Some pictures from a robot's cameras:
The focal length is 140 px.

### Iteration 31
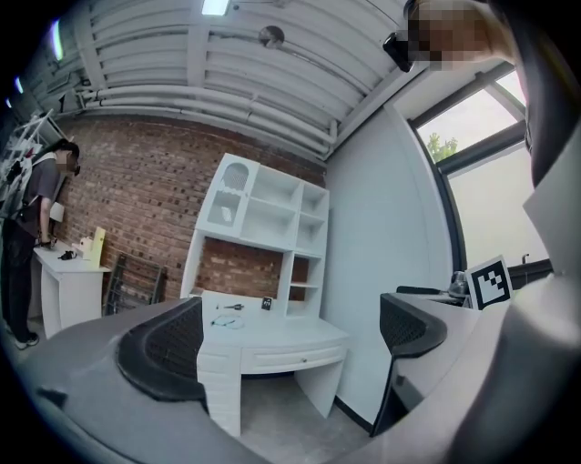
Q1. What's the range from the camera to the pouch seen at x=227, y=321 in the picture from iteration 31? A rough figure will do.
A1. 0.60 m


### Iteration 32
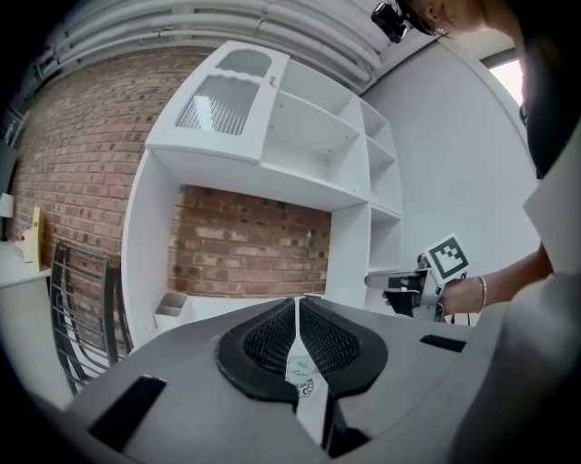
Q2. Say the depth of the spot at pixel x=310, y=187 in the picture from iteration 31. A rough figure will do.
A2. 1.26 m

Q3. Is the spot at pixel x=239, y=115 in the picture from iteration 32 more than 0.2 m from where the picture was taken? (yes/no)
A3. yes

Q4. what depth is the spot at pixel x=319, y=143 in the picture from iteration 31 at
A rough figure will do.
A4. 1.46 m

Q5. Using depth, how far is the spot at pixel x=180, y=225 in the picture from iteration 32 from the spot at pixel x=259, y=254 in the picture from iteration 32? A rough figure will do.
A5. 0.36 m

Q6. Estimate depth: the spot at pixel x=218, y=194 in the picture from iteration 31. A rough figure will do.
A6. 0.90 m

